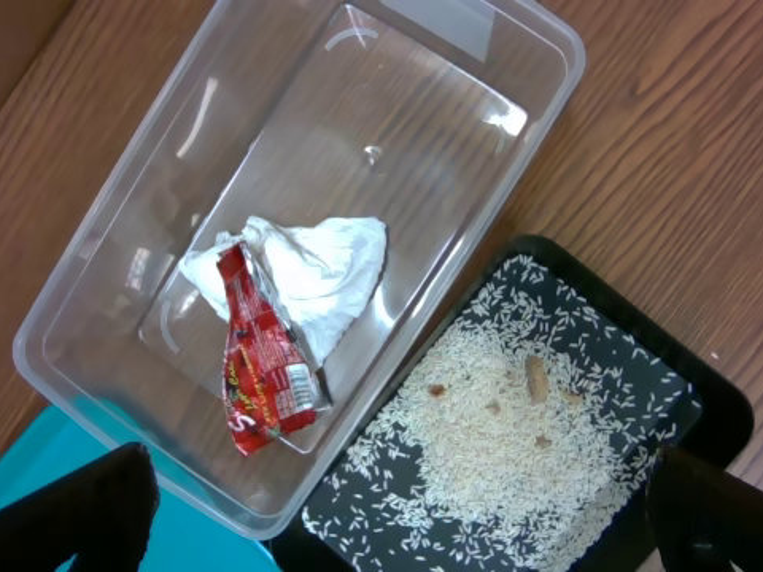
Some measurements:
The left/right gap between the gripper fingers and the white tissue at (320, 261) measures 5 cm to the left.
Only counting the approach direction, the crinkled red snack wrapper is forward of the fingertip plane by 21 cm.
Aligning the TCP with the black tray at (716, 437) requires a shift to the right.
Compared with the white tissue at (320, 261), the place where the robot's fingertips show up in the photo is lower.
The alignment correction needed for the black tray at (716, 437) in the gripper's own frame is 20 cm to the right and 15 cm down.
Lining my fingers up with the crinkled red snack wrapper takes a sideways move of 9 cm to the left.
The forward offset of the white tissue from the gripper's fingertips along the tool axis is 25 cm.
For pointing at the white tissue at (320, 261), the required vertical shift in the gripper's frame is down.
